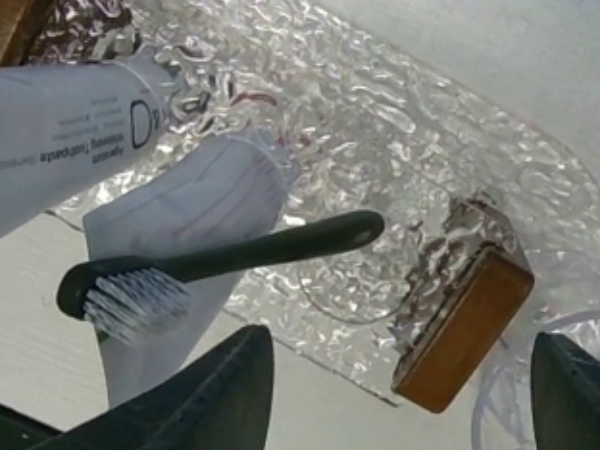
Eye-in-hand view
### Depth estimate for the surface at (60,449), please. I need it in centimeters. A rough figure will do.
9 cm.

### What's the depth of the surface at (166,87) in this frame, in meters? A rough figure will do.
0.26 m.

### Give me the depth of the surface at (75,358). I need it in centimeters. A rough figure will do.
36 cm.

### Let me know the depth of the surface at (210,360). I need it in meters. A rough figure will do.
0.12 m.

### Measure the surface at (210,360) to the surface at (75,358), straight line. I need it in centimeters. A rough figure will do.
25 cm.

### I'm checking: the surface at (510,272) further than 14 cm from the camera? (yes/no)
Yes.

